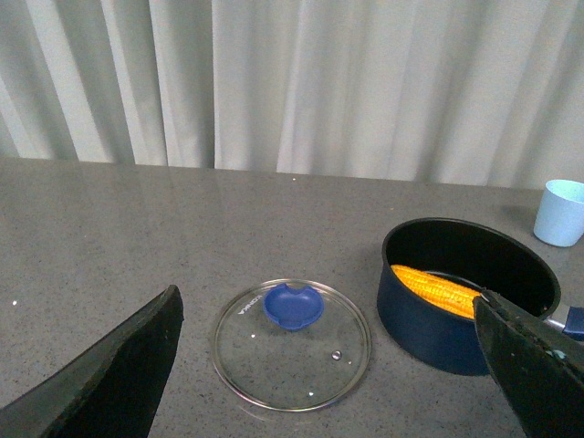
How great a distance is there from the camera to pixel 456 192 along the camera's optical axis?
27.47 inches

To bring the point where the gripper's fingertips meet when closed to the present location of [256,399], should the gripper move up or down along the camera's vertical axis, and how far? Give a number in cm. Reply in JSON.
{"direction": "down", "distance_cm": 13.7}

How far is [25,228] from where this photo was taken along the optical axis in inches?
22.52

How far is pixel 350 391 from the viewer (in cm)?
33.9

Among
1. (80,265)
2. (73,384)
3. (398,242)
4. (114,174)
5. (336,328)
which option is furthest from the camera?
(114,174)

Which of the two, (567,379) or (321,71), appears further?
(321,71)

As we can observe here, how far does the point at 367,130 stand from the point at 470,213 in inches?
9.33

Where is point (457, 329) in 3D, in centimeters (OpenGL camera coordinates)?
(14.8, -9.4, -32.2)

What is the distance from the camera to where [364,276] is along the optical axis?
1.583 ft

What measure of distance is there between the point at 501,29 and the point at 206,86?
50.9cm

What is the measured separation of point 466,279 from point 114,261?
47.2 cm

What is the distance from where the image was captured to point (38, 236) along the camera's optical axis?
0.552 meters

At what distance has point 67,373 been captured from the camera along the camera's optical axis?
0.067 metres

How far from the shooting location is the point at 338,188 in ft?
2.312

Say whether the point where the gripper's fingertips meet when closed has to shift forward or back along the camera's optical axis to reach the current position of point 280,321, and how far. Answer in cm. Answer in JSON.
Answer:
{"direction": "forward", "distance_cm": 24.4}

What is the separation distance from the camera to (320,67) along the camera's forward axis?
648 millimetres

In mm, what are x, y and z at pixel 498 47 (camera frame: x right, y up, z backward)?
(336, 286, -584)

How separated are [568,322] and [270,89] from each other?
567 millimetres

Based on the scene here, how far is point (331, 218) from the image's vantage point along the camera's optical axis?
605 millimetres

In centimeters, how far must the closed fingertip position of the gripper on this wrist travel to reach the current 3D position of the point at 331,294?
34.9

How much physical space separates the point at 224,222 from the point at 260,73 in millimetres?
284

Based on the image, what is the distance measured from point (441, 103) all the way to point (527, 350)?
678 millimetres

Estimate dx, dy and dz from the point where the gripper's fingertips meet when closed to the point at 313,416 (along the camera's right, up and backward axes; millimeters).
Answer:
(11, -147, -215)

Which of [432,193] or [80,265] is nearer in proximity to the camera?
[80,265]

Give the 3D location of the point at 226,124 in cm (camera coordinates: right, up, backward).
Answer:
(-12.3, 19.1, -69.6)

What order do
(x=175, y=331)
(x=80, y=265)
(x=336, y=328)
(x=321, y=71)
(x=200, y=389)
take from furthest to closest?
(x=321, y=71) → (x=80, y=265) → (x=336, y=328) → (x=200, y=389) → (x=175, y=331)

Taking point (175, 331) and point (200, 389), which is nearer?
point (175, 331)
